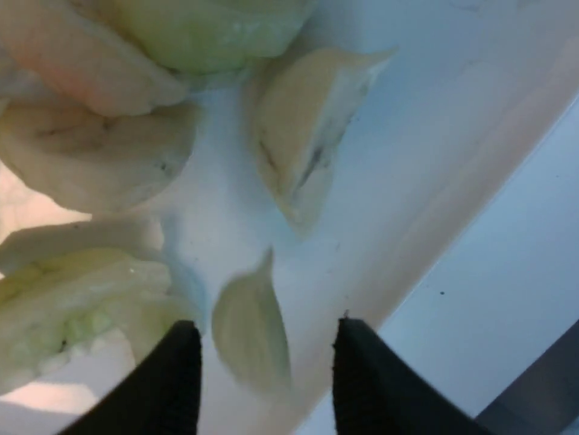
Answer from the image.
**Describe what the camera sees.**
Several pale pieces that look like cut vegetables or garlic cloves lie on a smooth white surface, with the larger ones grouped toward the left. Two dark gripper fingertips reach in from the bottom of the view. A raised or straight white edge runs diagonally along the right side.

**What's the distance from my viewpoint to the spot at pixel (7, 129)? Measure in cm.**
12.5 centimeters.

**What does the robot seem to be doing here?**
It seems to be getting ready to pick up a small piece of food from a white surface.

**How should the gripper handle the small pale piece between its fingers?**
Close on its sides gently, since it looks soft enough to bruise or slip if squeezed hard.

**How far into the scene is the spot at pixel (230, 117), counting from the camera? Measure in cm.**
15.8 centimeters.

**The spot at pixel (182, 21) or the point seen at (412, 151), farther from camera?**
The point seen at (412, 151).

